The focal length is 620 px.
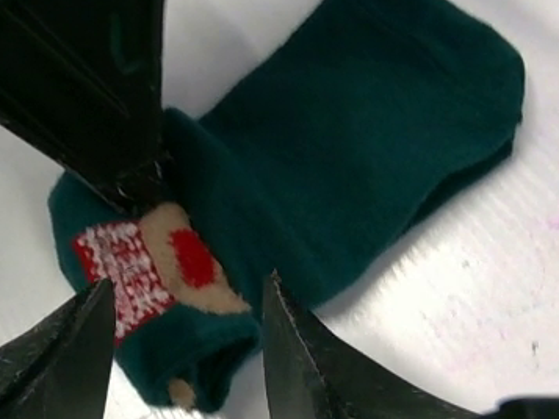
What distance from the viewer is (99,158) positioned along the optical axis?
180 millimetres

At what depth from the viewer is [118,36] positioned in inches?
6.48

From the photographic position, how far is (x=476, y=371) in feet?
0.595

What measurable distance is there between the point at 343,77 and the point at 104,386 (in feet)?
0.444

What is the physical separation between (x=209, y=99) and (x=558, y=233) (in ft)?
0.410

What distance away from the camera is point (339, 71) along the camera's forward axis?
21.9cm

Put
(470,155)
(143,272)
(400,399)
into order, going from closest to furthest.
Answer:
(400,399) → (143,272) → (470,155)

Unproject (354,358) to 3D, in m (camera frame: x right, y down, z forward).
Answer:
(0.012, 0.023, 0.098)

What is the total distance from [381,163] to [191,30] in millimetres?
98

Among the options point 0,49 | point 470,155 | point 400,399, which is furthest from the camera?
point 470,155

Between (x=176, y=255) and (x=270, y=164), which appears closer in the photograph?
(x=176, y=255)

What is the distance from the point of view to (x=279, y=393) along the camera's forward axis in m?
0.108

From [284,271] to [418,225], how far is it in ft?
0.148

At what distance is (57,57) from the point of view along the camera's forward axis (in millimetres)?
157

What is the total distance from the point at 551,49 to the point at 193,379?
15.7 cm

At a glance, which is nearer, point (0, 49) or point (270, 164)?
point (0, 49)

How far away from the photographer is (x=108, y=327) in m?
0.139

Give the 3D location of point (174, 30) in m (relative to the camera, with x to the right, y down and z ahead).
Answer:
(-0.042, -0.072, 0.245)

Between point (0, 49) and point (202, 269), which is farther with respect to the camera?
point (202, 269)

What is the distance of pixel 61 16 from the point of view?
0.156 metres

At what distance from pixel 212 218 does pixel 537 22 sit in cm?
12.8

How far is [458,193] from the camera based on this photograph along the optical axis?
0.201 meters

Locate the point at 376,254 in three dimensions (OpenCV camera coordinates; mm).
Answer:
(29, 14, 193)
